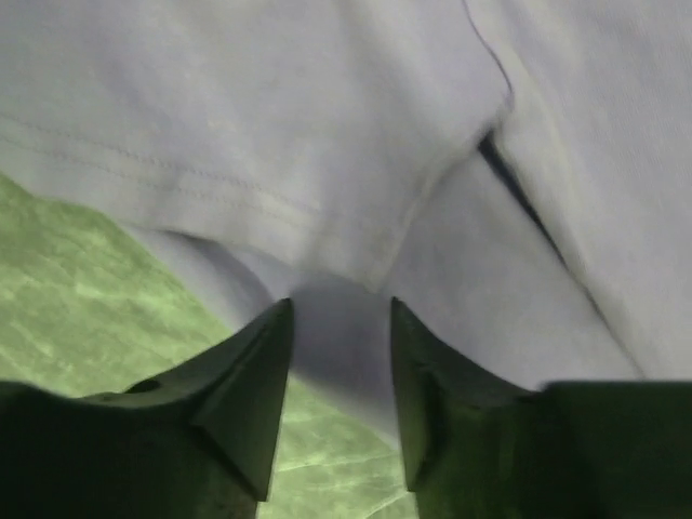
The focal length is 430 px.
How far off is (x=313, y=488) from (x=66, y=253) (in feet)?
0.491

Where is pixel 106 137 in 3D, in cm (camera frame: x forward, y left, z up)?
(12.6, 7.4, 3.6)

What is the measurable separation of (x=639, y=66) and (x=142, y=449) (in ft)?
0.487

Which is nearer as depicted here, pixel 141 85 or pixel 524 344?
pixel 141 85

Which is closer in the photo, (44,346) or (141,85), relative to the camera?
(141,85)

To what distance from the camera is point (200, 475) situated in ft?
0.208

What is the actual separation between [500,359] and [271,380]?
95 millimetres

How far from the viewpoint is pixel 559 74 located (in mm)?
121

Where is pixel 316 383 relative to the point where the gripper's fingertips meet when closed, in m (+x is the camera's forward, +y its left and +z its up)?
(0.018, 0.010, -0.031)

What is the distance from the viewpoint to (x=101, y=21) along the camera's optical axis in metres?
0.121

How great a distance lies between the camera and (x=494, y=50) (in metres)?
0.119

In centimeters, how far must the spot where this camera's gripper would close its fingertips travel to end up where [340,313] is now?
0.8

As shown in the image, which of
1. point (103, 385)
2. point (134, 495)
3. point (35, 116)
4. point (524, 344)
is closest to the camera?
point (134, 495)

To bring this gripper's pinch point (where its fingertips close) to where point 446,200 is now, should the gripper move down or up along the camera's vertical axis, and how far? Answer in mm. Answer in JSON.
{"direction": "up", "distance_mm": 37}

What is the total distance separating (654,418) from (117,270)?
0.171m

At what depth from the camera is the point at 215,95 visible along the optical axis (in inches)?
5.01

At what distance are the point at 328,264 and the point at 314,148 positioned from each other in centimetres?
4.0

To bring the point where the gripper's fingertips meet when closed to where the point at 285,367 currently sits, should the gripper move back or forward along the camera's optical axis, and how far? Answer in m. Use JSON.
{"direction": "back", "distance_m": 0.021}

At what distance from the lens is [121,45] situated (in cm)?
12.3

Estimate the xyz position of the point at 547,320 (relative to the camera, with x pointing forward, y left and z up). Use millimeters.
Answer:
(155, -71, -23)

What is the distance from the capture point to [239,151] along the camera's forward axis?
13.2 centimetres

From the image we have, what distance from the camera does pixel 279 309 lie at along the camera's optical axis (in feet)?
0.427

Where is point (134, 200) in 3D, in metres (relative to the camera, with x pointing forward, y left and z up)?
(0.128, 0.067, 0.017)

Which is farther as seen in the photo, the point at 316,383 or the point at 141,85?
the point at 316,383

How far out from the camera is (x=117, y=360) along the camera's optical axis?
0.179 m

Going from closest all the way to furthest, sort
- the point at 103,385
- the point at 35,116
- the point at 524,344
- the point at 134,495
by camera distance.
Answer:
the point at 134,495
the point at 35,116
the point at 524,344
the point at 103,385

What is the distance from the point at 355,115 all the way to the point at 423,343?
72 millimetres
